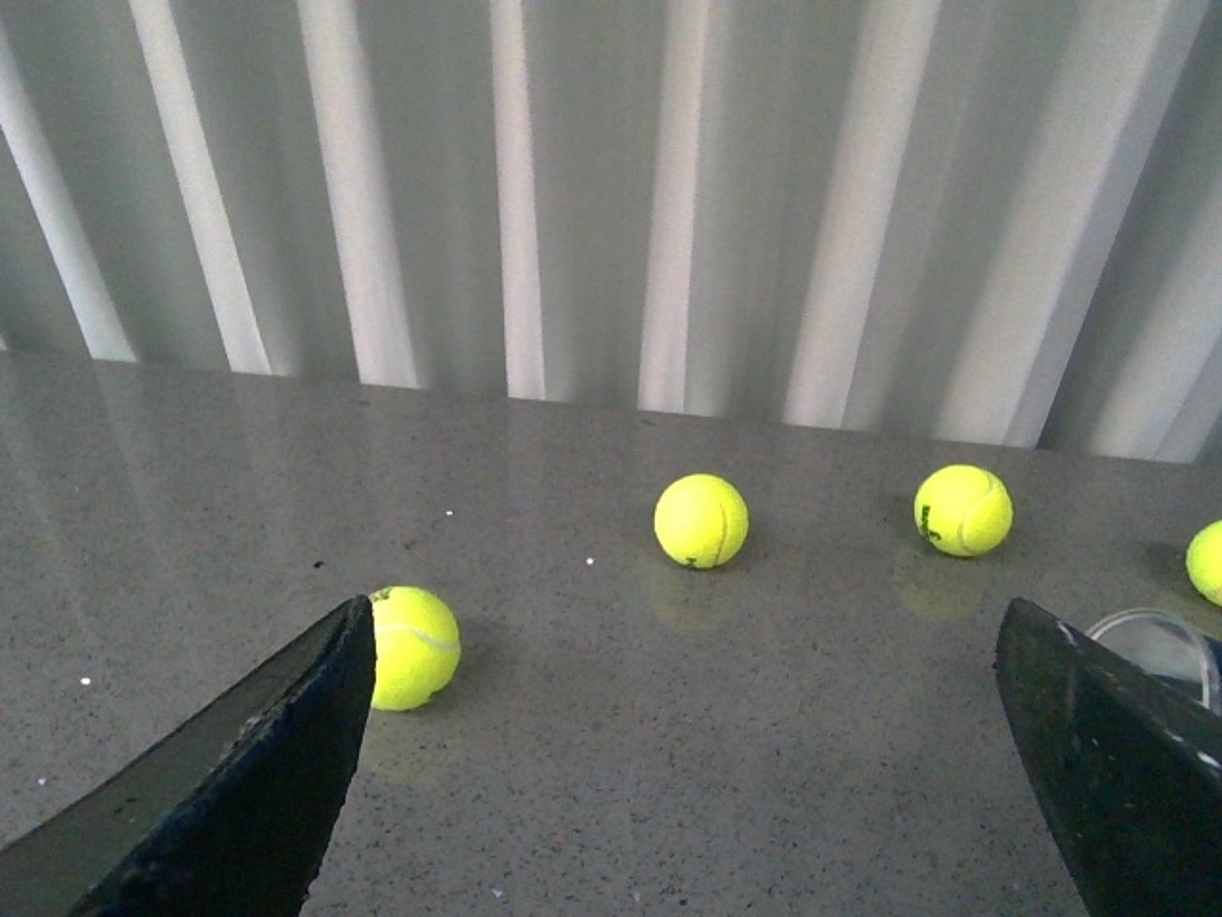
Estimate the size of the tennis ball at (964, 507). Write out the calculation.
Actual size ~ 6.9 cm
Opposite edges: (964, 465), (964, 556)
Apparent size = 556 - 465 = 91 px
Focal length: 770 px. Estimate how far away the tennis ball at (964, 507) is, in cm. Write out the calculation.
Depth = focal length * actual size / apparent size = 770 * 6.9 / 91 = 58.4 cm
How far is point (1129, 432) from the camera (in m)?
0.715
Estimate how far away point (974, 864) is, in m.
0.367
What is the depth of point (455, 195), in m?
0.679
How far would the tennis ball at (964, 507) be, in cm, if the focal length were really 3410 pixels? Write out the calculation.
Depth = focal length * actual size / apparent size = 3410 * 6.9 / 91 = 258.6 cm
